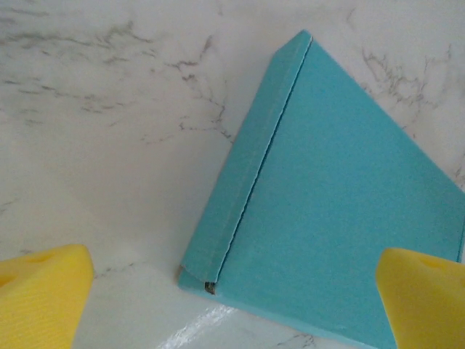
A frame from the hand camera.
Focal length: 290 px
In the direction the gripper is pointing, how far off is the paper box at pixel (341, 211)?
1.9 inches
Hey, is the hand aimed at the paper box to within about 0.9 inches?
Nope
